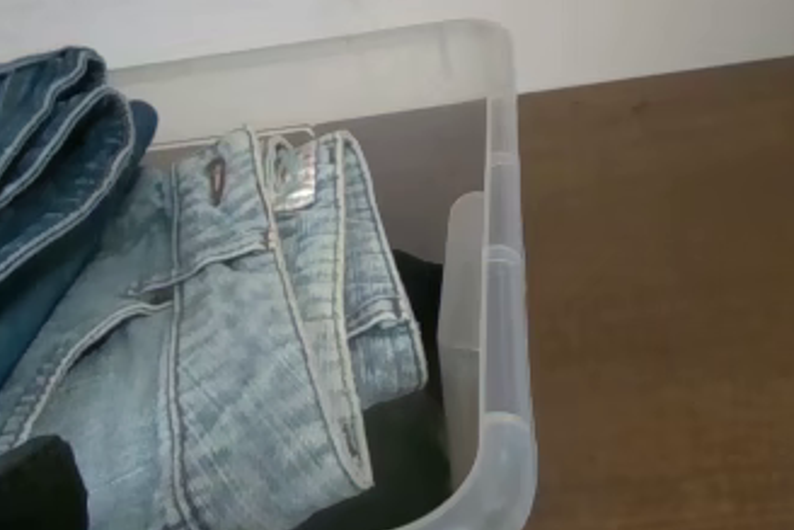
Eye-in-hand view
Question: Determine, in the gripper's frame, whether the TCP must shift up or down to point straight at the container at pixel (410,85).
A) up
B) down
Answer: B

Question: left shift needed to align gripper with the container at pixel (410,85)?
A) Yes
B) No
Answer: A

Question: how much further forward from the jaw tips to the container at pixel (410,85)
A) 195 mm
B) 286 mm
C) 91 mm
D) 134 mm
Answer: B

